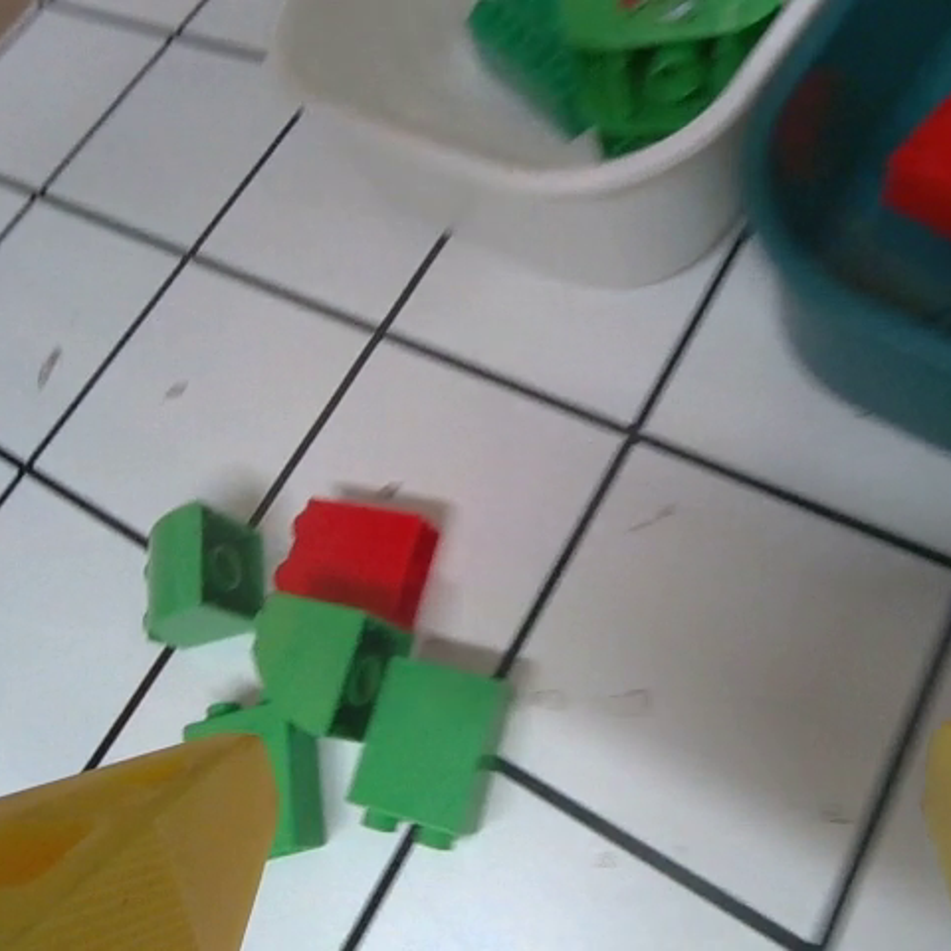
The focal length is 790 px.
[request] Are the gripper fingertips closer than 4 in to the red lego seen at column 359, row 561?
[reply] no
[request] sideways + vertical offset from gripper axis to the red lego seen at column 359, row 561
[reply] left by 2.5 in, down by 1.8 in
